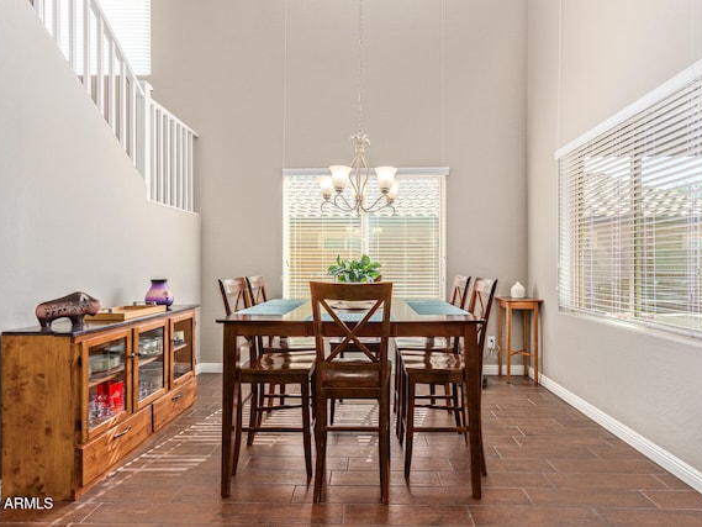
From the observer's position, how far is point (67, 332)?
89.6 inches

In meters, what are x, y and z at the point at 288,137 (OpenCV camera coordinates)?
(-0.64, -1.29, 4.91)

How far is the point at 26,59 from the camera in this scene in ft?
7.94

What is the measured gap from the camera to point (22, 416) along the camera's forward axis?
2.24 meters

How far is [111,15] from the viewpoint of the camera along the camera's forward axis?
16.8 feet

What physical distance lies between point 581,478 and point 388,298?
4.63 ft

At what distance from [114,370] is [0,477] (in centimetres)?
64

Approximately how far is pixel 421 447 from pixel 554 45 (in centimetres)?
352

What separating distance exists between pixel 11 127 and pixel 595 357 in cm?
378

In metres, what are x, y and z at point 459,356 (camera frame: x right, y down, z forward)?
(0.68, 0.58, 2.96)

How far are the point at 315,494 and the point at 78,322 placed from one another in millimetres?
1402

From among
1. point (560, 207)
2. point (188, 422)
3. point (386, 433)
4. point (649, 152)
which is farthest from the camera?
point (560, 207)

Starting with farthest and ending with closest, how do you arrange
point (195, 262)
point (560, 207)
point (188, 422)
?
point (195, 262) > point (560, 207) > point (188, 422)

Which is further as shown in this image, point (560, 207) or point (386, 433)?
point (560, 207)

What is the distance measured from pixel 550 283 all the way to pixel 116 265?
3.50 m

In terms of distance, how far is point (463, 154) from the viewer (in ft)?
15.8

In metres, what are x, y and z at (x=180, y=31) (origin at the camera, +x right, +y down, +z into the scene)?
(-1.74, -2.37, 4.92)

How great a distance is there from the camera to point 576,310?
3.79 meters

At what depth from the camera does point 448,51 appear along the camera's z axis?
4.84 metres

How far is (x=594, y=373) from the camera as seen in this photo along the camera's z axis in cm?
340

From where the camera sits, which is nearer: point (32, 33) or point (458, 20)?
point (32, 33)

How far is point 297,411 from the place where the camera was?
3630 millimetres
